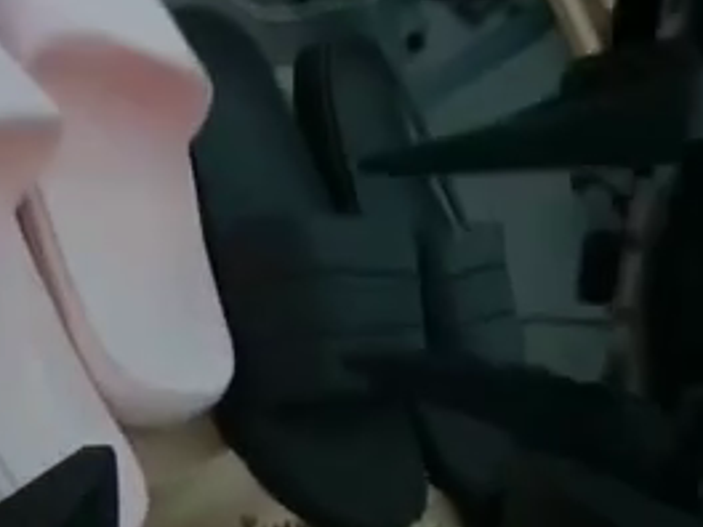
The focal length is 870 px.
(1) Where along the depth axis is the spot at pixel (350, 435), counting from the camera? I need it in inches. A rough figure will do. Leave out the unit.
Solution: 16
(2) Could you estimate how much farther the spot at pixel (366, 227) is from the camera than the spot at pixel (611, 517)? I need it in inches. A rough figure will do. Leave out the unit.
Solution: 13
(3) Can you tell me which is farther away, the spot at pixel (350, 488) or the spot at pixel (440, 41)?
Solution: spot at pixel (440, 41)
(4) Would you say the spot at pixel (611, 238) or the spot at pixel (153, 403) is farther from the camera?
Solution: spot at pixel (153, 403)
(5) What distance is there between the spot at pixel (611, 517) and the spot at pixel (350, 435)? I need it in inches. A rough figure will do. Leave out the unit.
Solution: 12
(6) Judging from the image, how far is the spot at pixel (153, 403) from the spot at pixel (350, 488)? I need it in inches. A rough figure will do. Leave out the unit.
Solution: 4
